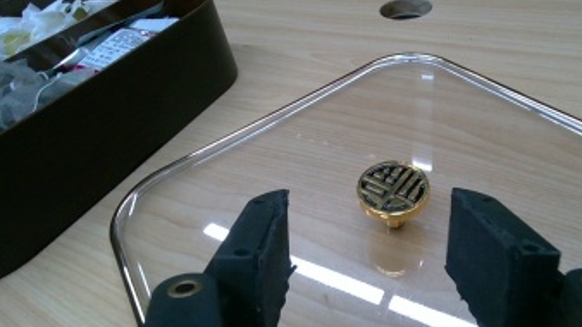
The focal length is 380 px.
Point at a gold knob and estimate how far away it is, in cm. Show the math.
Position in the image: (393, 190)
Edge pixels: (364, 172), (422, 209)
Size in the image = √((422 − 364)² + (209 − 172)²) = 69 px
Physical size ≈ 3.2 cm
Depth = focal length × physical size ÷ size in the image = 380 × 3.2 ÷ 69 = 17.6 cm
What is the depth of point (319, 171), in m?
0.225
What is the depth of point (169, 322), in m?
0.058
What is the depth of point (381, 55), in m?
0.307
